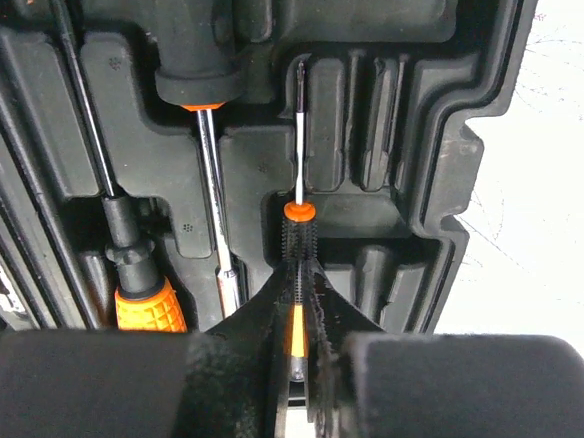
The depth at the spot at pixel (310,153) is 12.4 cm.
The depth at the spot at pixel (534,45) is 12.7 cm.
The depth at the spot at pixel (447,190) is 12.1 cm.
The depth at the spot at pixel (409,97) is 11.3 cm.
The depth at the spot at pixel (140,121) is 11.8 cm.
The depth at the spot at pixel (133,129) is 11.9 cm.
